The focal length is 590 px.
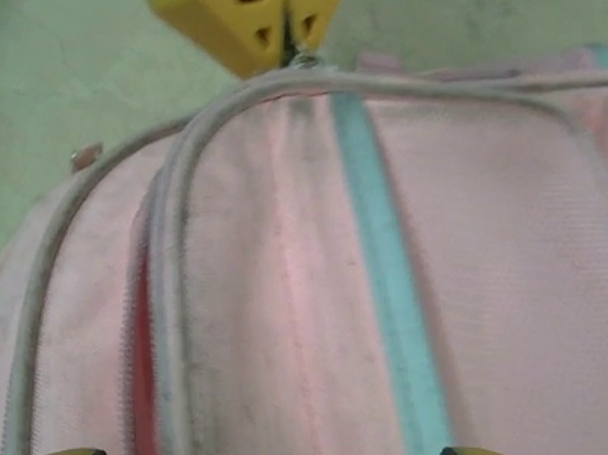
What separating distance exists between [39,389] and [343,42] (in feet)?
0.968

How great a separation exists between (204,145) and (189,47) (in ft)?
0.768

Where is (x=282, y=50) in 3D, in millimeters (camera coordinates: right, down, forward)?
(-6, -46, 156)

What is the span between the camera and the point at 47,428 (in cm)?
12.9

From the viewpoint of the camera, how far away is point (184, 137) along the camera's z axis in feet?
0.459

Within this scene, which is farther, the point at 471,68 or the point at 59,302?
the point at 471,68

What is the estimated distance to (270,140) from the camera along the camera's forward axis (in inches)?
6.14

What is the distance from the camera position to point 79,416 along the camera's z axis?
130mm

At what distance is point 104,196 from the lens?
0.545 feet

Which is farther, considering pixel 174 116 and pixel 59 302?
pixel 174 116

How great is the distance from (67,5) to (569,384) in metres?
0.343

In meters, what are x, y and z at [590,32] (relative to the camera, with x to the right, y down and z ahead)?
(0.188, -0.128, 0.403)

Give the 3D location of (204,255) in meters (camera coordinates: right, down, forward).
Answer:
(-0.023, 0.006, 0.133)

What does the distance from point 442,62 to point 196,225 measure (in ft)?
0.923

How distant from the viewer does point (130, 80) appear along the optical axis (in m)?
0.337

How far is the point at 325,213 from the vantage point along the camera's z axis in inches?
6.08

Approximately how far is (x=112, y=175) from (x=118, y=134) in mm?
157

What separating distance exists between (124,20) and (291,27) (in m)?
0.244

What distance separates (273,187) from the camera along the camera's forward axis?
0.153 m

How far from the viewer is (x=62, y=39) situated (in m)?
0.347

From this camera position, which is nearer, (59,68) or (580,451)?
(580,451)
